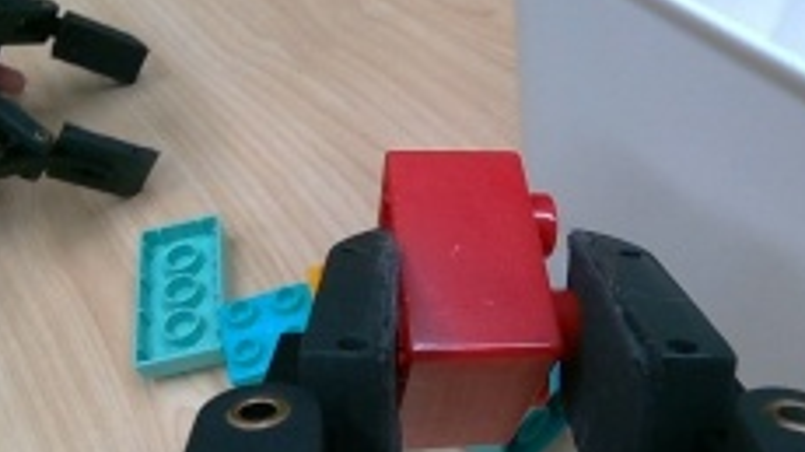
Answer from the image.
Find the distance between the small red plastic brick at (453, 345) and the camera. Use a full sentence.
Along the camera's viewing axis, the small red plastic brick at (453, 345) is 94 millimeters out.
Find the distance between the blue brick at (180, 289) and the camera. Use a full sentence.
Along the camera's viewing axis, the blue brick at (180, 289) is 285 millimeters out.
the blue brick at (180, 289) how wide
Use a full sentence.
For the blue brick at (180, 289), the width is 31 millimeters.
